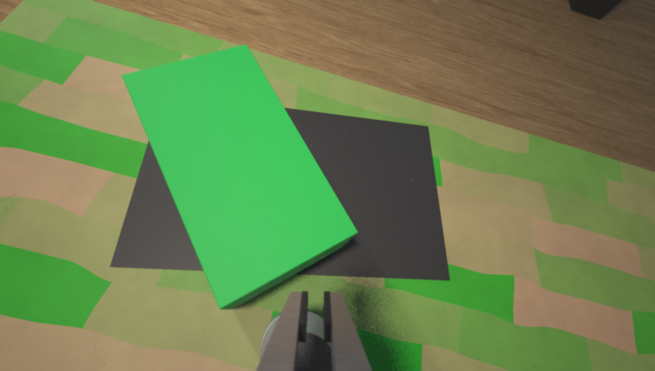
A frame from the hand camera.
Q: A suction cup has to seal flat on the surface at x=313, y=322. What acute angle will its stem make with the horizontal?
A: ~24°
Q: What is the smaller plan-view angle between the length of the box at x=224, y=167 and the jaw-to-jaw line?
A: ~60°
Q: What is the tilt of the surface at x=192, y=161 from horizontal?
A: ~0°
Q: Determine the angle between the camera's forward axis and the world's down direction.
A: ~25°
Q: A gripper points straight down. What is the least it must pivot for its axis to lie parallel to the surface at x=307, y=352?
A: ~90°
